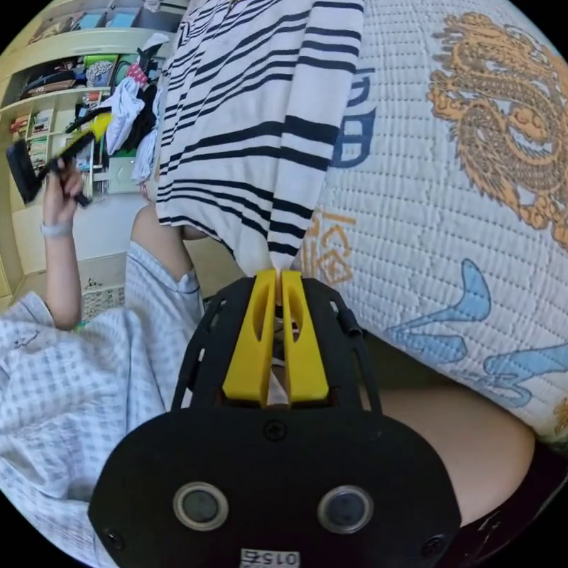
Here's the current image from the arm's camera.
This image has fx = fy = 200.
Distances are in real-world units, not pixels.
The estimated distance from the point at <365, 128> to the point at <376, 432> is 20 centimetres.
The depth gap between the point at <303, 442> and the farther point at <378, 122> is 8 centimetres.
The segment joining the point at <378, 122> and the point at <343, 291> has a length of 17 centimetres.
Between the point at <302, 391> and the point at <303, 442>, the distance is 2 centimetres.
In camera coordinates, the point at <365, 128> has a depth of 14 centimetres.
